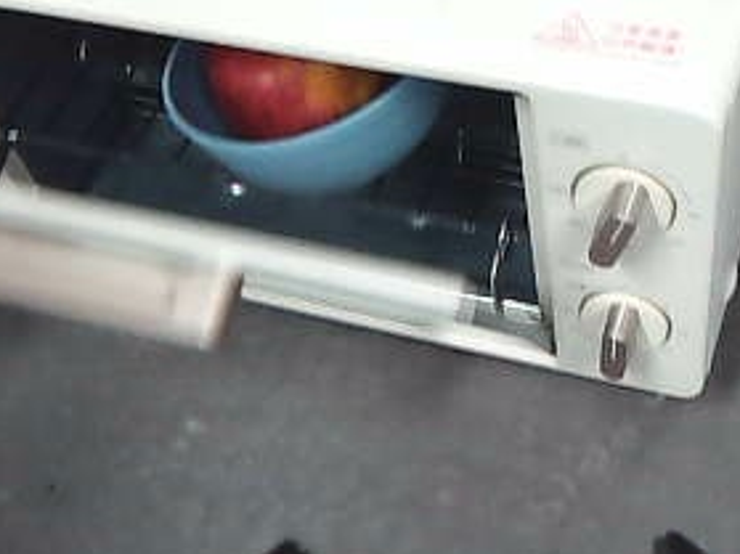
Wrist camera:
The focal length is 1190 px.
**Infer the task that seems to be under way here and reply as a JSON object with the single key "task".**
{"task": "opening or closing the toaster oven door with a bowl of fruit inside"}

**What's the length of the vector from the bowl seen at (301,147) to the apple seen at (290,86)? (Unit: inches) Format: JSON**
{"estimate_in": 0.9}

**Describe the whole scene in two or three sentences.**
A white toaster oven sits on a dark grey surface with its door partly open. Inside is a blue bowl holding a round red and yellow item that looks like fruit, and two control knobs are on the right of the front panel. The door and its handle look blurred, as if moving.

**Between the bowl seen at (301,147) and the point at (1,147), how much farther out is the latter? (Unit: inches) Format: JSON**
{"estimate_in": 3.7}

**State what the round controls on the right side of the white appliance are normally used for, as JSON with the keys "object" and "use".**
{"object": "knobs", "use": "turning to adjust the appliance's settings"}

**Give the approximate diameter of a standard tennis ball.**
About 6.7 cm

